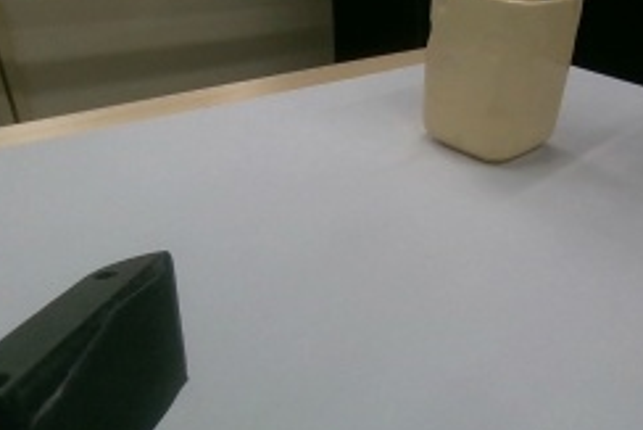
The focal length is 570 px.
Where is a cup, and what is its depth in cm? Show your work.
Location: (499, 69)
Edges: (425, 56), (565, 82)
Apparent size = √((565 - 425)² + (82 - 56)²) = 142 px
Actual size ≈ 9.9 cm
Distance from the camera = focal length · actual size / apparent size = 570 · 9.9 / 142 = 39.7 cm
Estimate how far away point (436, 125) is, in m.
0.413
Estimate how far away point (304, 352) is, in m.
0.233
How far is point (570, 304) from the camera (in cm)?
27.1
